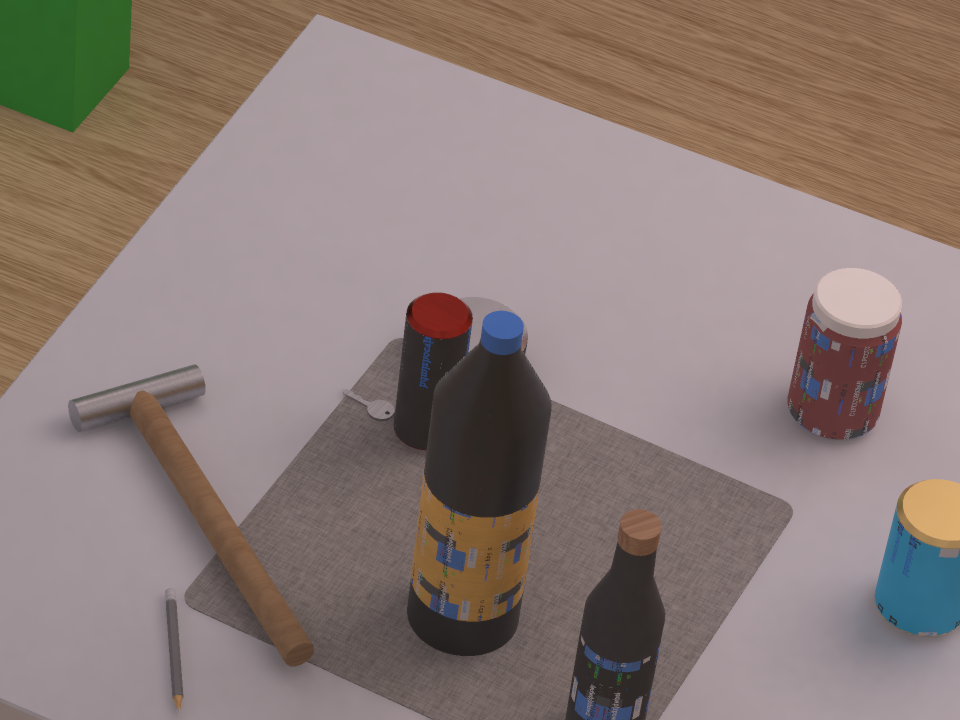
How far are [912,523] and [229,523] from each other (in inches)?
20.94

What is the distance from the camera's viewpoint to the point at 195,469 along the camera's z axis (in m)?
2.980

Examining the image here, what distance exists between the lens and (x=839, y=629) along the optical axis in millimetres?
2958

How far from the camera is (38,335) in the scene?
407.9 centimetres

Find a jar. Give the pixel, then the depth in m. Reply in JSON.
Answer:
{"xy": [845, 353], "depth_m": 3.038}

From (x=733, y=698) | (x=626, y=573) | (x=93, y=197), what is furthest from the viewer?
(x=93, y=197)

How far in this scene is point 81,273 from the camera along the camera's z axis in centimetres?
415.6

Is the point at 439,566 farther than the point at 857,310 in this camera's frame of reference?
No

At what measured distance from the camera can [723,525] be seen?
9.930ft

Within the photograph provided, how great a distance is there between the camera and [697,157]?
3357 millimetres

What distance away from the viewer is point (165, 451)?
2.994 metres

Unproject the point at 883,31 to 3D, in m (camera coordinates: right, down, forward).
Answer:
(0.496, -0.403, 4.610)

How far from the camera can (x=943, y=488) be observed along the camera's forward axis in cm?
292.7

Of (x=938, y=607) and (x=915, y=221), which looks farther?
(x=915, y=221)

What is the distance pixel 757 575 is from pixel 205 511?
442 millimetres

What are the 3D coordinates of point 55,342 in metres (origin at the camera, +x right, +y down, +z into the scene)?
(-0.351, -0.014, 3.106)

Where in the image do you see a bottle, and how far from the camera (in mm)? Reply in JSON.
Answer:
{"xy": [621, 630], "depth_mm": 2734}

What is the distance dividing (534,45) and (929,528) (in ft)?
5.678

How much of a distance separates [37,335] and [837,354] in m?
1.292
